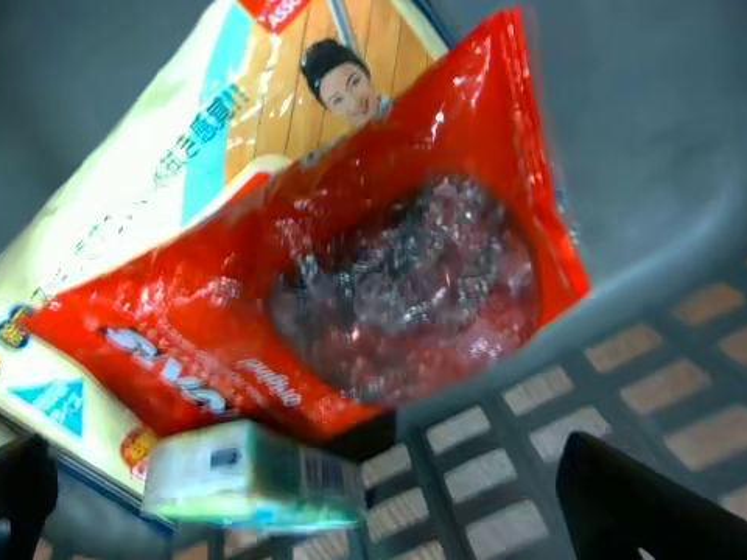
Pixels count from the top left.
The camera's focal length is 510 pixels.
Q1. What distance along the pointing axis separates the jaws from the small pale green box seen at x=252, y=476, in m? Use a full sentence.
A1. Only counting the approach direction, the small pale green box seen at x=252, y=476 is forward of the fingertip plane by 0.044 m.

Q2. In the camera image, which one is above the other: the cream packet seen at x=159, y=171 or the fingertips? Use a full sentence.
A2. The cream packet seen at x=159, y=171 appears above the fingertips in the camera image.

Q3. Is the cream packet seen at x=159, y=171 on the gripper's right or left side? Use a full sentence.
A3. In the photo, the cream packet seen at x=159, y=171 is found to the left of the gripper.

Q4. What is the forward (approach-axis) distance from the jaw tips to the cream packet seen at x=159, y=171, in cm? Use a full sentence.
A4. Along where the gripper points, the separation between its tips and the cream packet seen at x=159, y=171 is 8.1 cm.

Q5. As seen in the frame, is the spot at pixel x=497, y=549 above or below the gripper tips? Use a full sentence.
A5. The spot at pixel x=497, y=549 appears below the gripper tips in the frame.

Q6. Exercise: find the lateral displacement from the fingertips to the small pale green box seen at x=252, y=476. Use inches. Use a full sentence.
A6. The lateral offset of the small pale green box seen at x=252, y=476 from the gripper fingertips is 0.7 in left.

